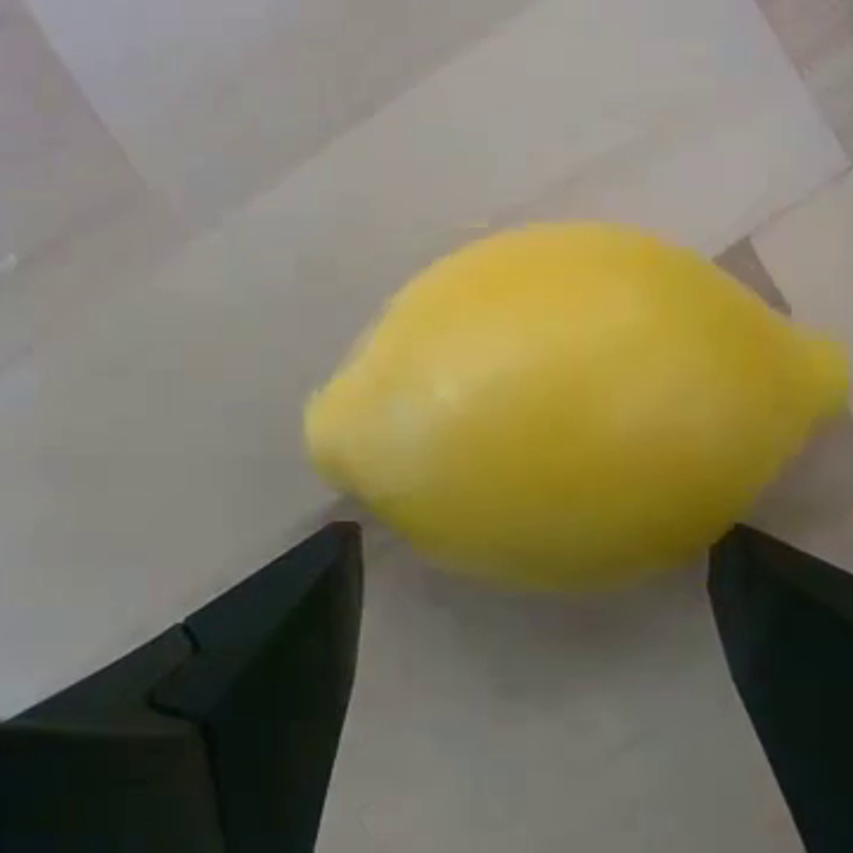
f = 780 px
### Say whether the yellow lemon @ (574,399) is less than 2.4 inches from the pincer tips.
yes

